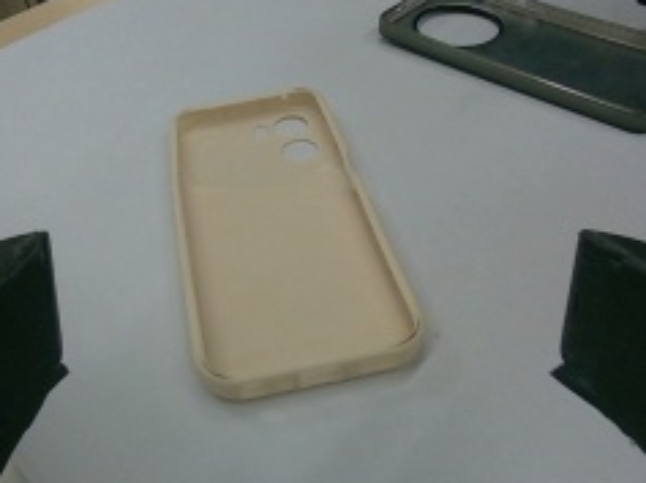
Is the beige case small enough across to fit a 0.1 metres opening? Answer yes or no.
yes

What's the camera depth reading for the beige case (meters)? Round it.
~0.23 metres

